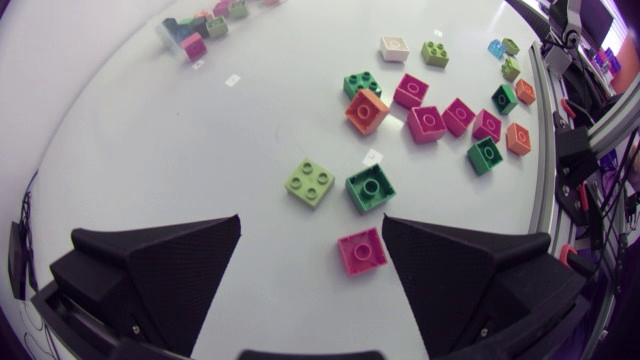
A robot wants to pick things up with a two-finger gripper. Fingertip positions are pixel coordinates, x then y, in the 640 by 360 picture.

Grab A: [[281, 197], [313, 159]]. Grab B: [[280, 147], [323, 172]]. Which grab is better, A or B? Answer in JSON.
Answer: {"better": "A", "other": "finger_hits_object"}

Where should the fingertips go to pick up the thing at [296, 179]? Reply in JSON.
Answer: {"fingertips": [[286, 170], [335, 203]]}

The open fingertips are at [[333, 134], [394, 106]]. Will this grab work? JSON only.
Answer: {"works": true}

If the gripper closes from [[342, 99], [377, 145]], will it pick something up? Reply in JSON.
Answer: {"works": true}

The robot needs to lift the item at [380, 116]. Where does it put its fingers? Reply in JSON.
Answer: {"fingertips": [[335, 97], [397, 140]]}

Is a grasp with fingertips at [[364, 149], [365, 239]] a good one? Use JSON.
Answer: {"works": true}

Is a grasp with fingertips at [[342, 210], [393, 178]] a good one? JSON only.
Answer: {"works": true}

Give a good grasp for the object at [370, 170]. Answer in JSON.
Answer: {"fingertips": [[341, 206], [392, 179]]}

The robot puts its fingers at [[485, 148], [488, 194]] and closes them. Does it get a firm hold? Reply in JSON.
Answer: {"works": false, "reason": "finger_hits_object"}

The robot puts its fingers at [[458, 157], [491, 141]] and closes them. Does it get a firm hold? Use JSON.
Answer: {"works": false, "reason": "blocked"}

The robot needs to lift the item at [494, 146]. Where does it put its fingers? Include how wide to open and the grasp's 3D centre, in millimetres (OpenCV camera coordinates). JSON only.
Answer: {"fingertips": [[461, 151], [498, 175]], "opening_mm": 58, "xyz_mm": [187, 1, 199]}

